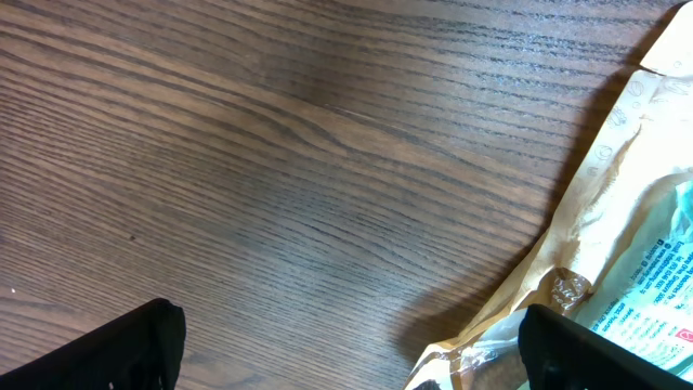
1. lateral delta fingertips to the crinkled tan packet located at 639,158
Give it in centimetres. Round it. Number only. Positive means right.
+12
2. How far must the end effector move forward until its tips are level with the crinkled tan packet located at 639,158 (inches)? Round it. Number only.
2
